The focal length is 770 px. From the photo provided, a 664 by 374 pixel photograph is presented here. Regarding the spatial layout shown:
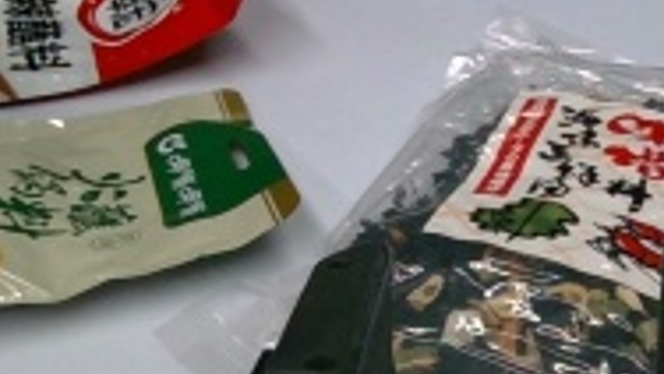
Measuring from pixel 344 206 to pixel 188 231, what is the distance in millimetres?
61

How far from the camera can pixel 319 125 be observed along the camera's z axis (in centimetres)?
36.0

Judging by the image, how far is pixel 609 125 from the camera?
12.11 inches

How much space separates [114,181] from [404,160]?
11.9 centimetres

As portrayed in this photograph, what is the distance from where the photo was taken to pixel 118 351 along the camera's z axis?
259mm

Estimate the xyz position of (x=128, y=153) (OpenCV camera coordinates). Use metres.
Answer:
(-0.085, -0.014, 0.349)

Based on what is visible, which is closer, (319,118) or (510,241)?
(510,241)

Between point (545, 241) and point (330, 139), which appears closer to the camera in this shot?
point (545, 241)

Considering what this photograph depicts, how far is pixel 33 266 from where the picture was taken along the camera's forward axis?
282 mm

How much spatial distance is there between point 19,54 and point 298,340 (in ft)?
1.22

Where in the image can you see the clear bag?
(563,284)

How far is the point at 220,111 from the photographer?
369 millimetres

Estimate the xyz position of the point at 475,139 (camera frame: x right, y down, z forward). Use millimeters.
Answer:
(60, -20, 315)

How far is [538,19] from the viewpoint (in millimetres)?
440

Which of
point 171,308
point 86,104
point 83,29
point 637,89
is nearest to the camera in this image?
point 171,308

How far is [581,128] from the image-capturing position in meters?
0.31

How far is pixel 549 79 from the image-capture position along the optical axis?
1.165 feet

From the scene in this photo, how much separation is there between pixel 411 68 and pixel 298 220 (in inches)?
5.17
